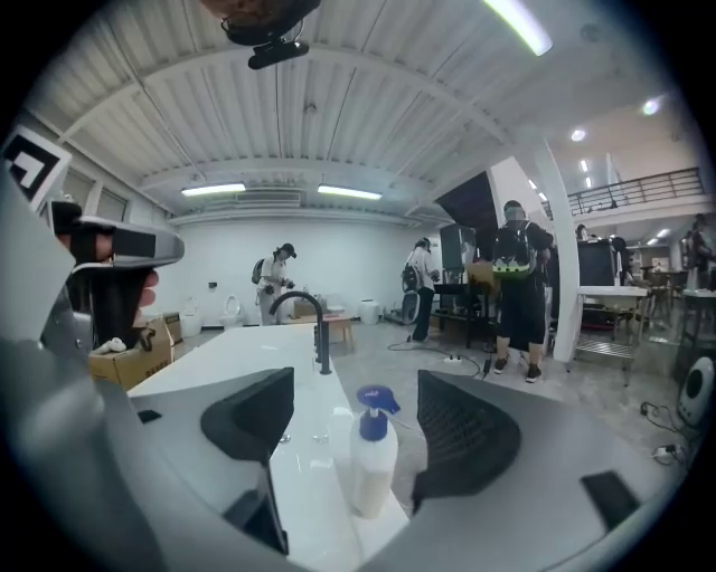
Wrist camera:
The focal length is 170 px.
1. What's the range from the camera to pixel (391, 201), in metres? Leave out the unit.
3.6
2. Is it pixel (200, 267) or pixel (368, 156) that's farther from the camera?
pixel (200, 267)
3. Checking: how far is pixel (468, 246) from my camera right now, in metres? Leave out the unit.
2.7
4. how far away is pixel (392, 182) from the camera in this shot
Use metres. Leave out the unit.
2.5
5. Estimate the distance between the camera and pixel (380, 172). Use metres. Leave out the unit.
2.5
6. does the camera sit more than 1.5 metres from pixel (203, 282)
Yes.
7. Let me check the distance from pixel (368, 156) to pixel (391, 201). Use metres. Leave out the unit.
1.5
8. Distance of pixel (203, 282) relative to pixel (468, 246), in metres? Leave out the unit.
5.4
